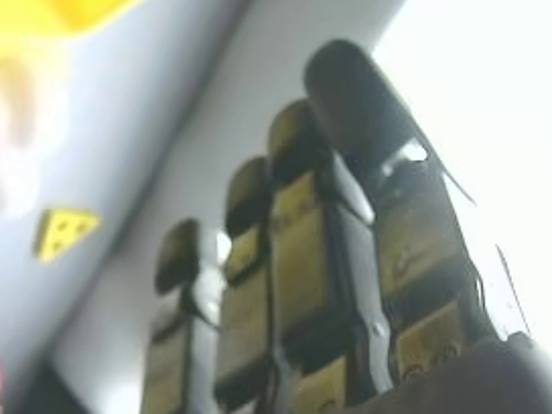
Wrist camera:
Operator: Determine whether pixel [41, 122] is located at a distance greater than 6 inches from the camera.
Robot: yes
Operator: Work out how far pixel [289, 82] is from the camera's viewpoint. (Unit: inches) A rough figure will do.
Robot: Around 17 inches.
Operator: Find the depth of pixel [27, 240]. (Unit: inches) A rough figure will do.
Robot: 17 inches or so.
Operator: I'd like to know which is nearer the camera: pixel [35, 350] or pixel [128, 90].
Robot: The nearer one is pixel [128, 90].
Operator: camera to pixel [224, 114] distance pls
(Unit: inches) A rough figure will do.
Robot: I'd estimate 18 inches.
